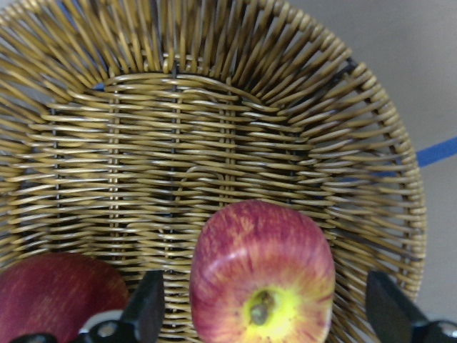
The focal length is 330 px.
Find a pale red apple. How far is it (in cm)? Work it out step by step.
Location: (263, 274)
Opposite edges: (191, 271), (334, 271)
Span in the image = 334 - 191 = 143 px
Physical span: about 5.8 cm
Depth = focal length * physical span / span in the image = 330 * 5.8 / 143 = 13.4 cm
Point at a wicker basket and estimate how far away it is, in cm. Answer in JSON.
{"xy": [215, 128], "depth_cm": 17.8}
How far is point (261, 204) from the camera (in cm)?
14.8
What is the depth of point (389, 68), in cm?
17.7
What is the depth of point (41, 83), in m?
0.162
